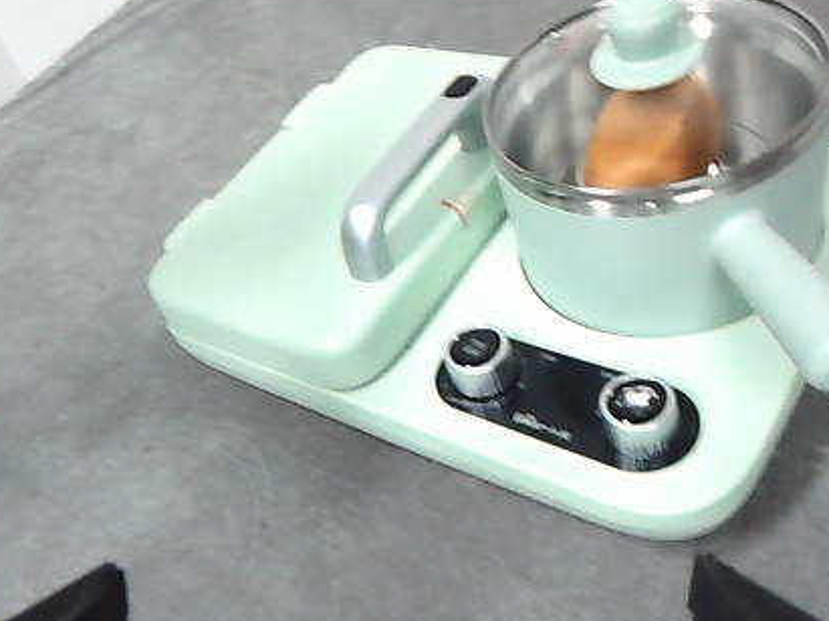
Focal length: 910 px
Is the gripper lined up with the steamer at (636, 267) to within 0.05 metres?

No

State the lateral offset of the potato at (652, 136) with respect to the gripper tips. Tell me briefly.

Roughly 0.111 metres right for the potato at (652, 136).

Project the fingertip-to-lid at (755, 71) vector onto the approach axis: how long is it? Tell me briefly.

0.356 metres along the approach axis.

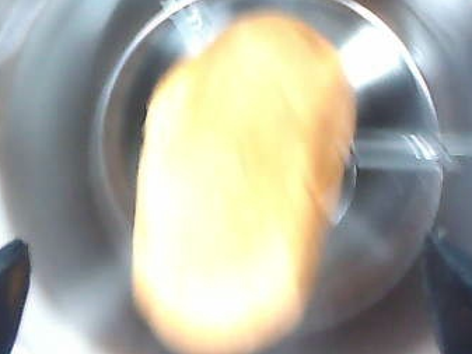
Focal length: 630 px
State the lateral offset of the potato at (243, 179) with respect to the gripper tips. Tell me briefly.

Roughly 0.003 metres right for the potato at (243, 179).

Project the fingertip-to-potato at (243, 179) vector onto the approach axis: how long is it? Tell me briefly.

0.031 metres along the approach axis.

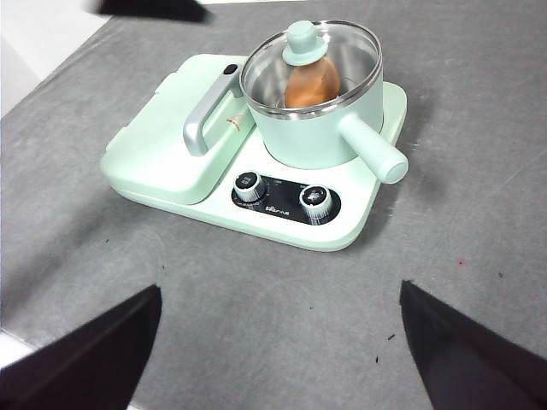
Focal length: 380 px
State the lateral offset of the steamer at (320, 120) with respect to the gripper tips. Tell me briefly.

Roughly 0.041 metres right for the steamer at (320, 120).

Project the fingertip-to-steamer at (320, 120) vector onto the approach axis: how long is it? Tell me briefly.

0.290 metres along the approach axis.

